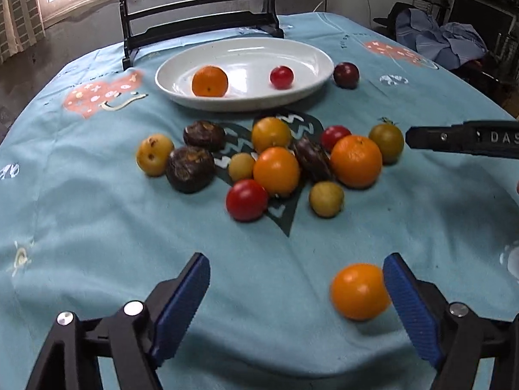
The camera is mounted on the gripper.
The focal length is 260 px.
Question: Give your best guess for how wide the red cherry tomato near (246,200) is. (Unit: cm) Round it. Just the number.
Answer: 3

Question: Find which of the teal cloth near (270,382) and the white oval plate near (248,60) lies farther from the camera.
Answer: white oval plate

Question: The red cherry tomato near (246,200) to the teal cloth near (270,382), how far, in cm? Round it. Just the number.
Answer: 12

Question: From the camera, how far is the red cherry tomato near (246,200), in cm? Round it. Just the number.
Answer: 18

